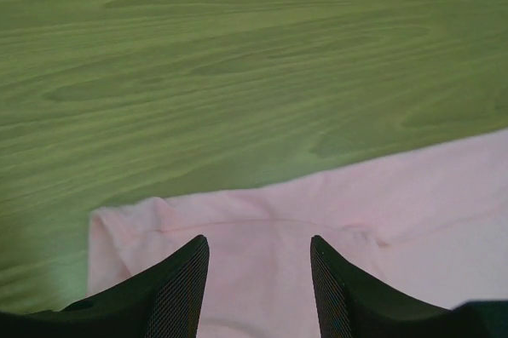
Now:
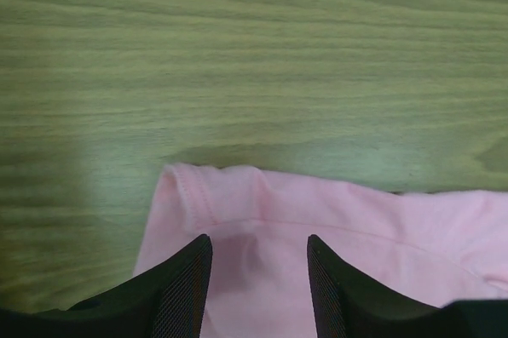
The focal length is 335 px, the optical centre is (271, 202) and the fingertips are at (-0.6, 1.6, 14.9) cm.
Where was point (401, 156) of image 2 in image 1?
[259, 163]
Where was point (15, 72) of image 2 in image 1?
out of view
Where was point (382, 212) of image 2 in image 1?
[254, 202]
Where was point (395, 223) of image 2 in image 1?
[266, 207]
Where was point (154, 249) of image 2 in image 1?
[96, 273]
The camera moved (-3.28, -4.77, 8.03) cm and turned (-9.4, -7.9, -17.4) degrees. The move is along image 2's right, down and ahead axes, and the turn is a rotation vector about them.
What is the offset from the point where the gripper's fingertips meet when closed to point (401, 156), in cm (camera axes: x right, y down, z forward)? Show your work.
Same point in image 1: (259, 163)
Lens distortion: small
Without the rotation = (259, 163) rotated by (9.4, 7.9, 17.4) degrees = (326, 111)
Parallax in x = 326 - 401 = -75 px
Pixels from centre = 326 - 271 = 55 px
Depth = (focal length × move right - pixels from centre × move ahead) / parallax = (335 × (-3.28) - 55 × 8.03) / (-75) = (-1098.8 - 441.65) / (-75) = -1540.45 / (-75) = 20.5 cm
Right of the camera = (x - centre x) × depth / focal length = (401 - 271) × 20.5 / 335 = 8.0 cm
Down from the camera = (y - centre y) × depth / focal length = (156 - 202) × 20.5 / 335 = -2.8 cm
From the fingertips = (right, down, depth) - fingertips = (8.0, -2.8, 20.5) - (-0.6, 1.6, 14.9) = (8.6, -4.4, 5.6) cm
Between the fingers? no
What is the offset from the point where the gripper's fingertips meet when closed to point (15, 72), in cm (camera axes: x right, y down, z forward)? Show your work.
Same point in image 1: out of view, so can't triangulate
Depth by eye ≈ 16.5 cm
Right of the camera ≈ -12.8 cm
Down from the camera ≈ -6.5 cm
From the fingertips = (right, down, depth) - fingertips = (-12.8, -6.5, 16.5) - (-0.6, 1.6, 14.9) = (-12.2, -8.1, 1.6) cm
Between the fingers? no
